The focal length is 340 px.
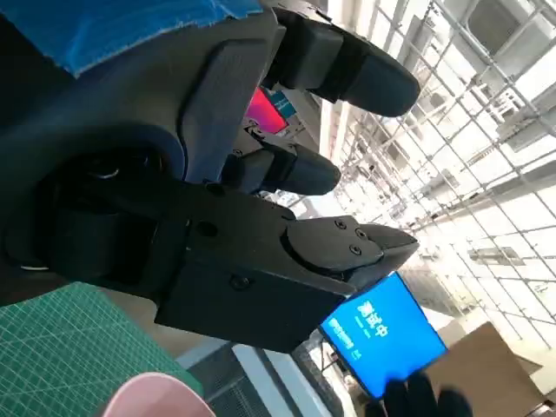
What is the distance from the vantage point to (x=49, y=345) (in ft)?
1.080

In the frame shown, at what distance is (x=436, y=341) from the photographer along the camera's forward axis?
4.258ft

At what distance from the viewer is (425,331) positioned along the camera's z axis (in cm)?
128.9

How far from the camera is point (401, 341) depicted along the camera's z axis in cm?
125.6

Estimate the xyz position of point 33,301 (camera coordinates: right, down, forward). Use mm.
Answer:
(-248, 92, 343)

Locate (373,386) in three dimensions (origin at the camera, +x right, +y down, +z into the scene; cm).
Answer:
(34.7, 62.6, 120.8)

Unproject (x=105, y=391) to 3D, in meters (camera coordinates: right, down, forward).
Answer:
(-0.183, 0.193, 0.360)

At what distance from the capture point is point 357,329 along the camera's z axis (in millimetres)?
1216

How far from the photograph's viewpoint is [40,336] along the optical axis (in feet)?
1.069

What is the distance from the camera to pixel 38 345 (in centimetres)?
31.8

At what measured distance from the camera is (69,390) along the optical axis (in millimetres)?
320

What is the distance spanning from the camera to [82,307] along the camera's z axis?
16.01 inches
